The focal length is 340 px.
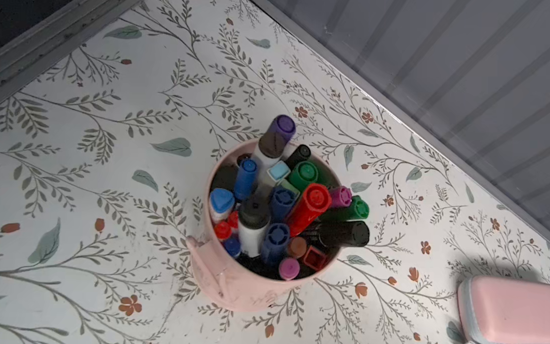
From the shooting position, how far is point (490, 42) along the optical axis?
0.36m

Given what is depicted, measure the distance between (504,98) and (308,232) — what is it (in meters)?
0.35

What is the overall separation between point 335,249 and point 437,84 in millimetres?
327

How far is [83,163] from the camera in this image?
1.017 ft

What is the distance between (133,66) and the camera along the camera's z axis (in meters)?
0.36

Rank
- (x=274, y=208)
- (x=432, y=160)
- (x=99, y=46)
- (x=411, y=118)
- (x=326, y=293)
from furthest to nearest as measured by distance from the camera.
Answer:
(x=411, y=118) > (x=432, y=160) > (x=99, y=46) > (x=326, y=293) > (x=274, y=208)

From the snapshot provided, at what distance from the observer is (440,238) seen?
0.38 meters

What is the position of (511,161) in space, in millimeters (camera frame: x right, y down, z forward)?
(352, -18, 441)

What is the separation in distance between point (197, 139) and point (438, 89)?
0.32 m

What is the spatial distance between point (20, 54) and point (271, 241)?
34.1cm

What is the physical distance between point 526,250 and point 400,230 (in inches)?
9.02

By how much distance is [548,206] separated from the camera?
455 millimetres

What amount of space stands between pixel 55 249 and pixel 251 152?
159 millimetres

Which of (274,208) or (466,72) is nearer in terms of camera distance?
(274,208)

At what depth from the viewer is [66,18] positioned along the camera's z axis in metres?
0.42

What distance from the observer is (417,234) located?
1.223 ft

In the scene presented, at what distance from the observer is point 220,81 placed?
1.255 feet

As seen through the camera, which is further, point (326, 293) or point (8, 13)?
point (8, 13)

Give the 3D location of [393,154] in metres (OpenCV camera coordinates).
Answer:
(0.154, -0.022, 0.416)

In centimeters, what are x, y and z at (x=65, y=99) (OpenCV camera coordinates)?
(-16.3, -5.2, 32.9)

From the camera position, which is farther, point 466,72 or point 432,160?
point 432,160

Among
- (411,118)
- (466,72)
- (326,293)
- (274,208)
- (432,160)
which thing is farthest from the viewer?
(411,118)

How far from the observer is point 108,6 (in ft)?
1.45
